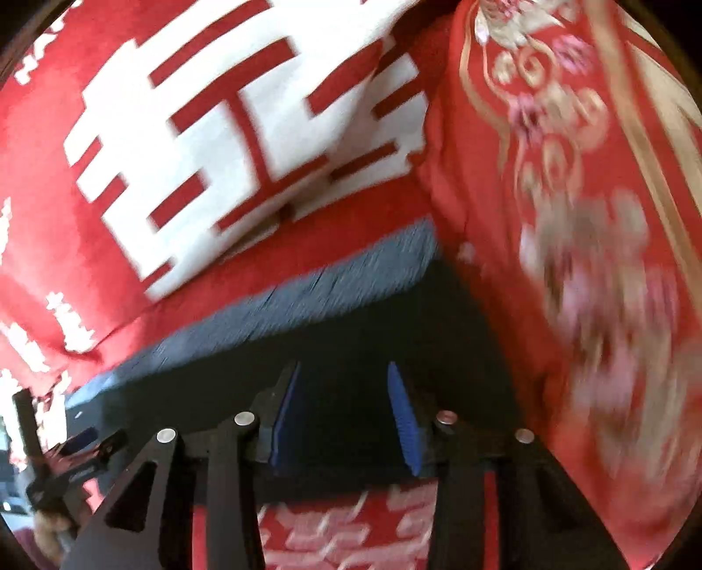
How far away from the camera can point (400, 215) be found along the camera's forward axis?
0.217 metres

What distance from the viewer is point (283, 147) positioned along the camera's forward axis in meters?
0.188

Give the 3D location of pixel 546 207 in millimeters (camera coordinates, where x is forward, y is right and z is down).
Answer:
(83, 81, -37)

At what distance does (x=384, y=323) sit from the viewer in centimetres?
15.5

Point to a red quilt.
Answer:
(571, 176)

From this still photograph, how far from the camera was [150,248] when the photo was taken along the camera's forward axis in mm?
230

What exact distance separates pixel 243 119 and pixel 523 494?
0.262 m

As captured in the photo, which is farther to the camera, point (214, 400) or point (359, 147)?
point (359, 147)

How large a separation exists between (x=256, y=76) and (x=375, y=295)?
0.191m

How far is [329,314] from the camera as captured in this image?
171 mm

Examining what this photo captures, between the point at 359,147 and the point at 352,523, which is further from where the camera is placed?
the point at 359,147

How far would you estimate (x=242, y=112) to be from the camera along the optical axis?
16.7cm

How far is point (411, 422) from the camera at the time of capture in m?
0.078

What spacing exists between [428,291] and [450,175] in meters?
0.094

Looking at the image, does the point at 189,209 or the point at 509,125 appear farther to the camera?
the point at 189,209

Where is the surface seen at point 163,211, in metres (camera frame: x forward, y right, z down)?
(0.209, -0.175, -0.083)

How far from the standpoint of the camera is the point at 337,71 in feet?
0.488

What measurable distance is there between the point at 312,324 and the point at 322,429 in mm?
67
